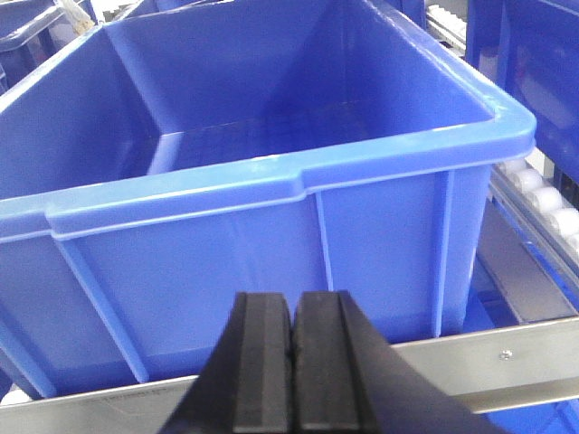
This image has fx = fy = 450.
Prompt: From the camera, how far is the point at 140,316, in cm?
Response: Its depth is about 26.4 centimetres.

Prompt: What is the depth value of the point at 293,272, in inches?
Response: Approximately 10.0 inches.

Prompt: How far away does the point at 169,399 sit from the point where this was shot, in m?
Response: Roughly 0.286 metres.

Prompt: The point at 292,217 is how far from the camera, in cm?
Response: About 23.0 centimetres from the camera.

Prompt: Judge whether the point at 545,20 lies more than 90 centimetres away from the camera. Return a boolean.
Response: false

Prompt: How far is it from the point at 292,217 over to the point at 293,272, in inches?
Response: 1.6 inches

